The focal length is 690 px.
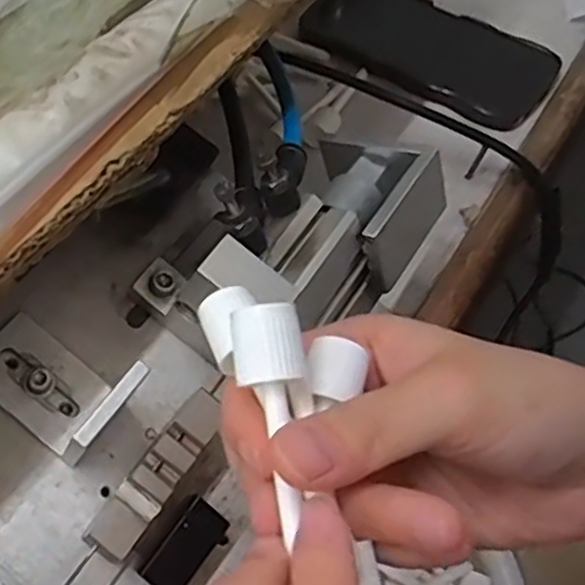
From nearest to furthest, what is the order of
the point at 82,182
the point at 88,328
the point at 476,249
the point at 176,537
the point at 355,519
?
the point at 355,519 → the point at 82,182 → the point at 176,537 → the point at 88,328 → the point at 476,249

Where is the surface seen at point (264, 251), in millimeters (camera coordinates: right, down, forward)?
(-12, -17, 280)

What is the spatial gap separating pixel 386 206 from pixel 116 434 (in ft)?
0.490

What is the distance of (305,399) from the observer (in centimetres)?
19.5

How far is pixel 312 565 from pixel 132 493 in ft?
0.392

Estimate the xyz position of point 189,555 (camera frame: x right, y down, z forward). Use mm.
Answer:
(-40, 101, 267)

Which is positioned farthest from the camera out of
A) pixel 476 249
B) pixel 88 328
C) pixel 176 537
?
pixel 476 249

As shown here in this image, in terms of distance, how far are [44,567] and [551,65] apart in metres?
0.438

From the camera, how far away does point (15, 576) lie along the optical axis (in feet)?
0.843

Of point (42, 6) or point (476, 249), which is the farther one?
point (476, 249)

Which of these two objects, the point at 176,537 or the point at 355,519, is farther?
the point at 176,537

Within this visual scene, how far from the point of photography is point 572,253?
1564 mm

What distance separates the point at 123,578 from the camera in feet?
0.891

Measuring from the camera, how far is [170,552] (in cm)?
26.5

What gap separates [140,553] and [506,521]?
142 mm

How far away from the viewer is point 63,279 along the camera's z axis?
0.301 meters

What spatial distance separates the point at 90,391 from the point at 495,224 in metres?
0.251

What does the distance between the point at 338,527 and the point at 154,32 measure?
6.99 inches

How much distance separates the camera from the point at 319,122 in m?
0.441

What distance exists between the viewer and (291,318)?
18.4 cm

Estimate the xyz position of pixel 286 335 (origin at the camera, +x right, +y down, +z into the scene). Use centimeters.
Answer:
(-0.2, 1.1, 18.0)

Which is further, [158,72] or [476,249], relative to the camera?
[476,249]

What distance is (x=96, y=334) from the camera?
0.301m
